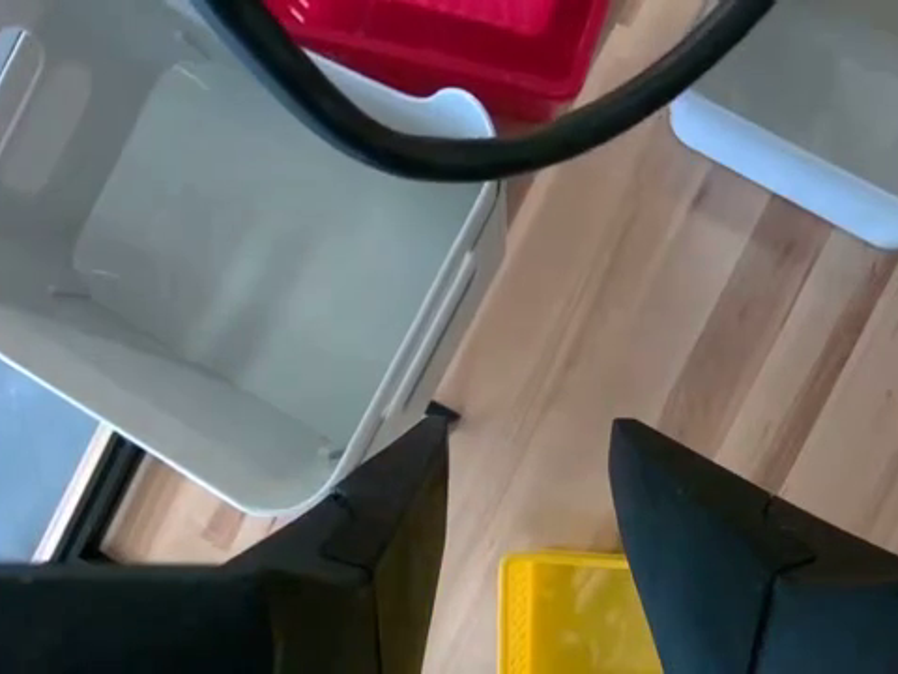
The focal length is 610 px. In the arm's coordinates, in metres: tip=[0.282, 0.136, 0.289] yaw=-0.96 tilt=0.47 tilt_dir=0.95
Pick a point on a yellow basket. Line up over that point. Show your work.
Yellow basket: at (575, 630)
Going straight down, the gripper lands at: (579, 413)
Offset right in the picture ≈ -0.006 m
Offset up in the picture ≈ -0.141 m
Picture right, in the arm's axes = (cos(yaw), sin(yaw)) = (cos(-0.96), sin(-0.96)) = (0.574, -0.819)
Picture up, in the arm's axes = (-sin(yaw), cos(yaw)) = (0.819, 0.574)
Move = offset right × picture right + offset up × picture up = -0.006 × (0.574, -0.819) + (-0.141) × (0.819, 0.574) = (-0.119, -0.076) m
Target = tip + move = (0.282, 0.136) + (-0.119, -0.076) = (0.163, 0.060) m
Distance to move = √((-0.119)² + (-0.076)²) = 0.141 m
Already lined up (within 0.02 m)? 0.141 ≥ 0.02, so no
